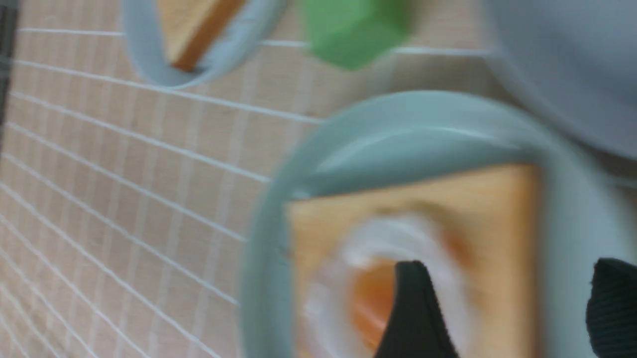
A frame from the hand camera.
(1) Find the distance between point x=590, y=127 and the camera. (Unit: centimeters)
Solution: 15.3 centimeters
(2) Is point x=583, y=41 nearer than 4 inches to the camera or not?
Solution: No
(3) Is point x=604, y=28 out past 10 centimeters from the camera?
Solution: Yes
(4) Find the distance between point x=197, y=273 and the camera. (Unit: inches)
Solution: 12.5 inches
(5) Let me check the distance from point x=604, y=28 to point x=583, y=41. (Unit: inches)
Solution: 0.3 inches
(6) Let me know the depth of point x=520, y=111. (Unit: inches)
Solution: 7.1 inches
